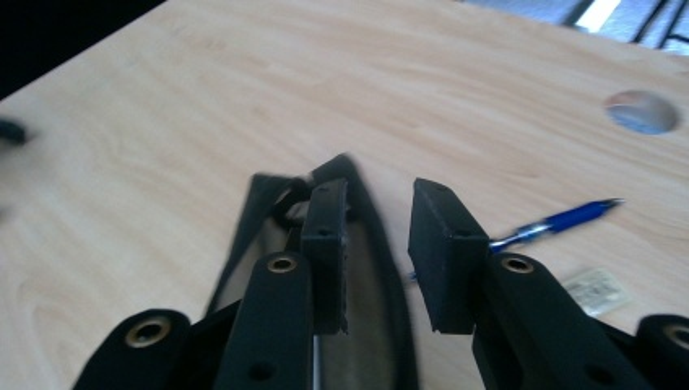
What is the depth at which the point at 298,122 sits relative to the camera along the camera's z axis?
316 mm

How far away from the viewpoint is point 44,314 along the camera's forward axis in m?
0.243

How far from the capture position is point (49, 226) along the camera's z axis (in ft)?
0.936

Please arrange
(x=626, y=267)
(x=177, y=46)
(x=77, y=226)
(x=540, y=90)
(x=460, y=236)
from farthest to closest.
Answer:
(x=177, y=46) > (x=540, y=90) > (x=77, y=226) > (x=626, y=267) > (x=460, y=236)

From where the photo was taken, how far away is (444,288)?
8.0 centimetres

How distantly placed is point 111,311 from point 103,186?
0.392 ft

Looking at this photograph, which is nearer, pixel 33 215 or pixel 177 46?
pixel 33 215

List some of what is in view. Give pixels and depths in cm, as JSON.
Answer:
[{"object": "blue pen", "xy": [561, 221], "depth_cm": 22.4}, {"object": "small white tag", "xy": [598, 288], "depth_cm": 20.5}, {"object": "pouch", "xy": [369, 324], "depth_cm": 21.1}]

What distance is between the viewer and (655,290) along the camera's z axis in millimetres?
203

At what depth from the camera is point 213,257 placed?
0.822 feet

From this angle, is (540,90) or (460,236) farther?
(540,90)

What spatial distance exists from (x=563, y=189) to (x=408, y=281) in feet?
0.424

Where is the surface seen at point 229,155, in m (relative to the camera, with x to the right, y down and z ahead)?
(-0.098, -0.034, 0.304)

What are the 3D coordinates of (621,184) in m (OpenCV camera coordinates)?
(0.193, -0.007, 0.243)

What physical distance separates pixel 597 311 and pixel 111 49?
0.544 m

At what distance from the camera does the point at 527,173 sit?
0.257m

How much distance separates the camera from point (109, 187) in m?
0.301

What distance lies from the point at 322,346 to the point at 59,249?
223mm
